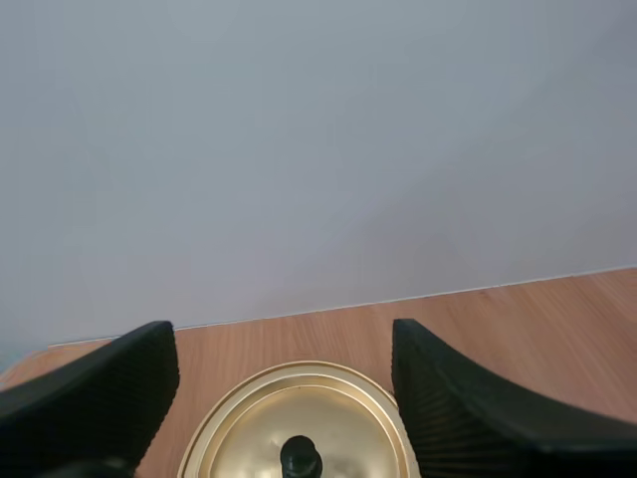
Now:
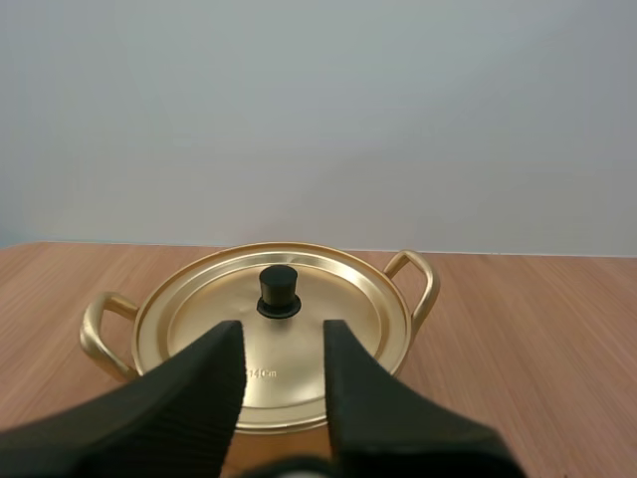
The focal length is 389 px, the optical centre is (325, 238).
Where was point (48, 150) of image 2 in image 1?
[38, 275]
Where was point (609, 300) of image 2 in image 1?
[608, 334]
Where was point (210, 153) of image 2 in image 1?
[200, 252]
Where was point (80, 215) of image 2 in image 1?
[85, 319]
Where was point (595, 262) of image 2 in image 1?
[593, 281]
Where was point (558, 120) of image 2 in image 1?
[551, 169]
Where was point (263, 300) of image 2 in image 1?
[288, 465]
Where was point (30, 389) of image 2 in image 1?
out of view
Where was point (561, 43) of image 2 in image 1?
[551, 101]
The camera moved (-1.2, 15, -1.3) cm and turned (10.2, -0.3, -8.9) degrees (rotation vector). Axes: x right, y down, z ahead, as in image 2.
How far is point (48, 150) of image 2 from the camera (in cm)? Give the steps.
Match in image 1: (38, 275)
Lens distortion: small
With the camera's turn undone = (38, 275) rotated by (-10.2, 0.3, 8.9) degrees = (27, 300)
Shift in y = 300 − 150 = 150 px
Pixels from centre = 300 − 238 = 62 px
Depth = (focal length × move down − pixels from centre × move ahead) ÷ shift = (389 × 15 − 62 × (-1.3)) ÷ 150 = (5835 − (-80.6)) ÷ 150 = 5915.6 ÷ 150 = 39.4 cm
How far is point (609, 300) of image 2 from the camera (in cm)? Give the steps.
Match in image 1: (608, 334)
Lens distortion: small
With the camera's turn undone = (608, 334) rotated by (-10.2, 0.3, 8.9) degrees = (607, 460)
Shift in y = 460 − 300 = 160 px
Pixels from centre = 460 − 238 = 222 px
Depth = (focal length × move down − pixels from centre × move ahead) ÷ shift = (389 × 15 − 222 × (-1.3)) ÷ 160 = (5835 − (-288.6)) ÷ 160 = 6123.6 ÷ 160 = 38.3 cm
